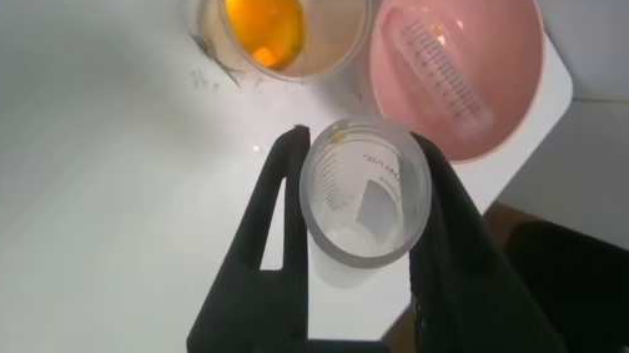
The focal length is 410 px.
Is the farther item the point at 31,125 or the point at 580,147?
the point at 580,147

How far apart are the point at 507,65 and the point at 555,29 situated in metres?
0.108

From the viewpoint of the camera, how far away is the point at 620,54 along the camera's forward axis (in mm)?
347

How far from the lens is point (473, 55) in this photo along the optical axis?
33.3 centimetres

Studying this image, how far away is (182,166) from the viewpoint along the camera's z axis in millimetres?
298

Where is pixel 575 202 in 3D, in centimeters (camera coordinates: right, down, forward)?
(41.9, 4.2, 64.1)

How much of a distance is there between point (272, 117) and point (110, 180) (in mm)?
123

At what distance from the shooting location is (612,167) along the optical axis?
0.492 metres

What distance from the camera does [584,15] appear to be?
34.1cm

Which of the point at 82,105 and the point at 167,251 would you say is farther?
the point at 167,251

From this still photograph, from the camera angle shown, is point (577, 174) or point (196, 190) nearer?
point (196, 190)

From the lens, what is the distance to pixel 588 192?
1.919 feet

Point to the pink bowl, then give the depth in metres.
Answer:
(523, 46), 0.306 metres

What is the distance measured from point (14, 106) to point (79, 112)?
36 mm

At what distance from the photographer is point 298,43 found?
0.303 m

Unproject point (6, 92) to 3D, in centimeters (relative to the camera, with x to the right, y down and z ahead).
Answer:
(-19.1, -5.2, 25.1)

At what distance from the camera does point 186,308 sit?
1.062ft

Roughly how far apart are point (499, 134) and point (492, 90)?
4.3 cm

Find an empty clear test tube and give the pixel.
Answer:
(368, 195)
